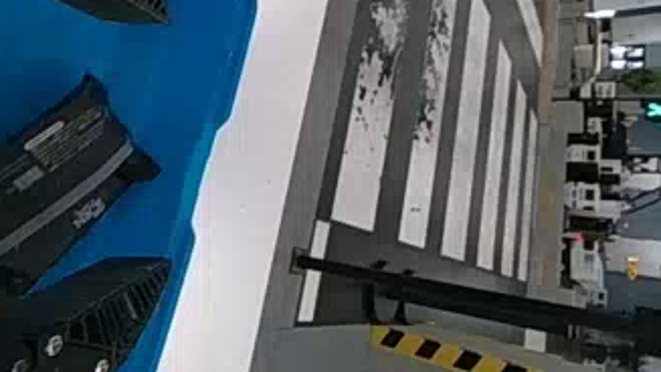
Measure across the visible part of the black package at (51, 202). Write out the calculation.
Actual span ≈ 7.3 cm
Opposite edges: (1, 146), (81, 235)
Apparent span = √((81 - 1)² + (235 - 146)²) = 120 px
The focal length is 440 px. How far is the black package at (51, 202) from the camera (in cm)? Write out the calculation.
Depth = focal length × actual span / apparent span = 440 × 7.3 / 120 = 26.8 cm
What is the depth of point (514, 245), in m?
4.961
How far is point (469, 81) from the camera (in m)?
3.514
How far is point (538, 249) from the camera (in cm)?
607.2
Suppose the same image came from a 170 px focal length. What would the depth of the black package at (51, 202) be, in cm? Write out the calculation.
Depth = focal length × actual span / apparent span = 170 × 7.3 / 120 = 10.3 cm
